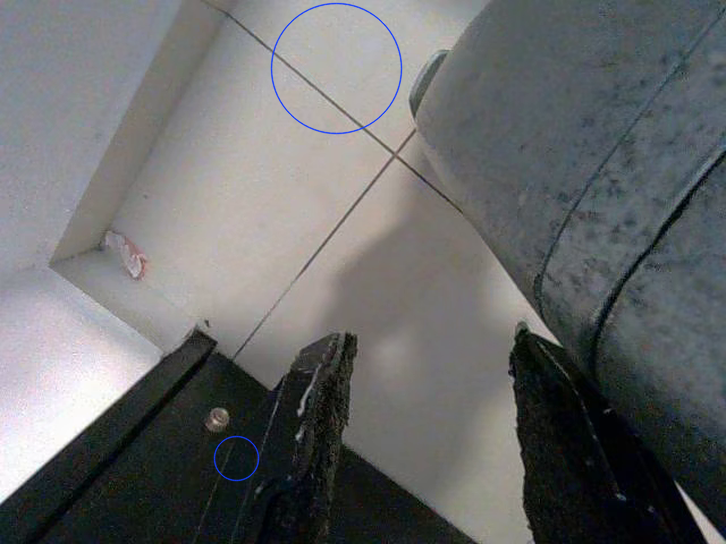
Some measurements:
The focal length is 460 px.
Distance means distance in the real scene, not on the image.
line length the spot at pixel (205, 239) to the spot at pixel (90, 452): 31.5 centimetres
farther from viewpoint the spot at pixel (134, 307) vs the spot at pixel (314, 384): The spot at pixel (134, 307)
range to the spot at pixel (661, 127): 6.4 centimetres
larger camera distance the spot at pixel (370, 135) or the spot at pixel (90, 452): The spot at pixel (370, 135)
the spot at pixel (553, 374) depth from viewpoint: 8.2 centimetres
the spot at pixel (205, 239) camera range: 66.9 centimetres
